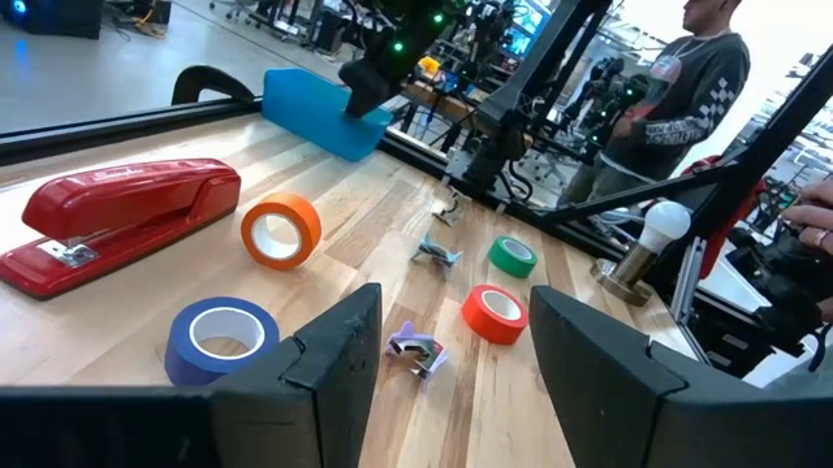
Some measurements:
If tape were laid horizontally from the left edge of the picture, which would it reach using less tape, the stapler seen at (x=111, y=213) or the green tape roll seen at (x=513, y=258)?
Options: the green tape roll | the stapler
the stapler
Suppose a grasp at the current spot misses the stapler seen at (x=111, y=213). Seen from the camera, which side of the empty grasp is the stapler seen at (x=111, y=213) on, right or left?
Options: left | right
left
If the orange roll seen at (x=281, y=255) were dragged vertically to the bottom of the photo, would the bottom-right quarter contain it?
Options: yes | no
no
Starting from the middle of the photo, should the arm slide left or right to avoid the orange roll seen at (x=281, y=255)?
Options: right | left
right
